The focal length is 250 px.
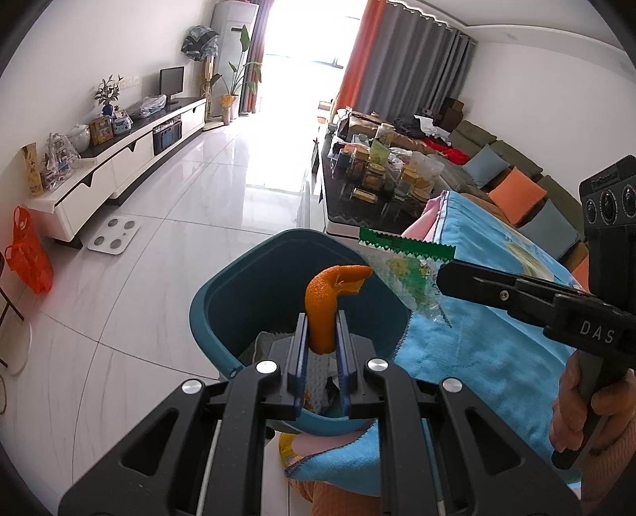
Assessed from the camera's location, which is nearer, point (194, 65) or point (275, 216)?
point (275, 216)

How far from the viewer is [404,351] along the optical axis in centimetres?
14.8

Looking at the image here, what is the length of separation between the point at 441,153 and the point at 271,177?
5.448 ft

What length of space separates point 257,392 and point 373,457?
9.4cm

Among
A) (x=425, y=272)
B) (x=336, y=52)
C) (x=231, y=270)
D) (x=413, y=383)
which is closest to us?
(x=413, y=383)

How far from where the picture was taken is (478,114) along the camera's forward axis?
86.75 inches

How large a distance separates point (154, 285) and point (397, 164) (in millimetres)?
1131

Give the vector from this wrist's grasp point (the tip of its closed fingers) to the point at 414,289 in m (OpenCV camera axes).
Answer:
(0.058, -0.015, 0.009)

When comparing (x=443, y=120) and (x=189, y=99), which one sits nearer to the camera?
(x=189, y=99)

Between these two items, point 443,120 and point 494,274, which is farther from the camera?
point 443,120

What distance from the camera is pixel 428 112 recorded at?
104.70 inches

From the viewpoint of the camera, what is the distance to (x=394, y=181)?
0.937m

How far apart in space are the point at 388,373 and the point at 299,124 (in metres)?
3.374

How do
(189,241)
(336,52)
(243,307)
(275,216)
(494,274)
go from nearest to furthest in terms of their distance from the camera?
1. (494,274)
2. (243,307)
3. (189,241)
4. (275,216)
5. (336,52)

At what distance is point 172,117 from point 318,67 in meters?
2.305

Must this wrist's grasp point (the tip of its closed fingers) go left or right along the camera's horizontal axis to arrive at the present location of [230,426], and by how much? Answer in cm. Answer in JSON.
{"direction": "left", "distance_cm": 2.2}

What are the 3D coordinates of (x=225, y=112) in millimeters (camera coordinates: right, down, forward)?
(-1084, -1672, 2319)

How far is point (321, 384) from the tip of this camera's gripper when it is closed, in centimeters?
15.0

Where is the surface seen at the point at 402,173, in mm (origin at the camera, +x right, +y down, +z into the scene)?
(335, -335, 902)

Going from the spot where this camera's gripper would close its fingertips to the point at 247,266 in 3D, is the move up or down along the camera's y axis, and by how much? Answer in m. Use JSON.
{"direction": "up", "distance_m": 0.025}

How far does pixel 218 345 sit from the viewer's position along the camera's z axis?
15.6 cm

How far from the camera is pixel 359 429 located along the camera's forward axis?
135mm

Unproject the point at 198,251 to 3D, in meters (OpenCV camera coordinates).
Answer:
(-0.545, -0.026, 1.018)

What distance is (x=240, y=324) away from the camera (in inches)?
10.07

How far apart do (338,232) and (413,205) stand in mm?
371

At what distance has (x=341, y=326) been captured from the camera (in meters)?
0.101

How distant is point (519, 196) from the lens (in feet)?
4.348
